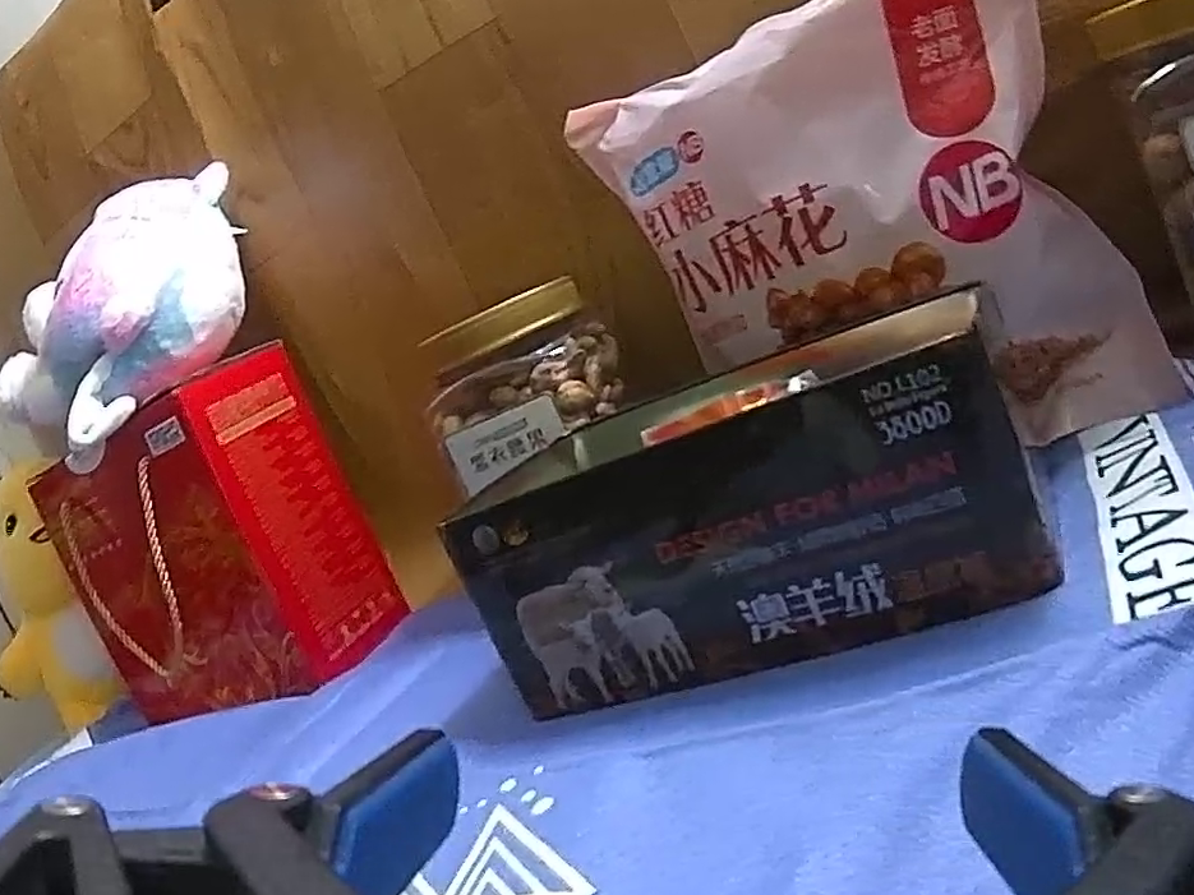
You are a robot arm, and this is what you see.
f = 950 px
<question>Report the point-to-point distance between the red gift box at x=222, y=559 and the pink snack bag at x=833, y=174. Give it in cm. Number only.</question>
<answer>39.1</answer>
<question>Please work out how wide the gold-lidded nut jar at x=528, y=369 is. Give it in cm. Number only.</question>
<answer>10.0</answer>
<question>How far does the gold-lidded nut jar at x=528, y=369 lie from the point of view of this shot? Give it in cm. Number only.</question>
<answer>45.1</answer>
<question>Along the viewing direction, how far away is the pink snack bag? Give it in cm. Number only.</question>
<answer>38.1</answer>
